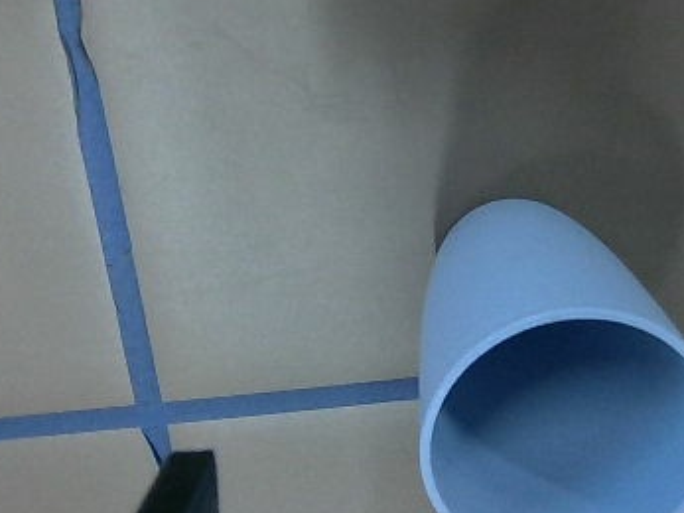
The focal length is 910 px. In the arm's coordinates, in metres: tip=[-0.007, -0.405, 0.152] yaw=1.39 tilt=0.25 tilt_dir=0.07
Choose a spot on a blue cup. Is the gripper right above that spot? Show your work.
Blue cup: pixel (572, 413)
Where the gripper would land: (422, 152)
Offset right in the image ≈ 0.039 m
Offset up in the image ≈ -0.060 m
Image right, in the arm's axes = (cos(yaw), sin(yaw)) = (cos(1.39), sin(1.39)) = (0.180, 0.984)
Image up, in the arm's axes = (-sin(yaw), cos(yaw)) = (-0.984, 0.180)
Move = offset right × image right + offset up × image up = 0.039 × (0.180, 0.984) + (-0.060) × (-0.984, 0.180) = (0.066, 0.028) m
New position = tip + move = (-0.007, -0.405) + (0.066, 0.028) = (0.059, -0.377) m
Length of the move = √(0.066² + 0.028²) = 0.072 m
Lined up (within 0.02 m)? 0.072 ≥ 0.02, so no
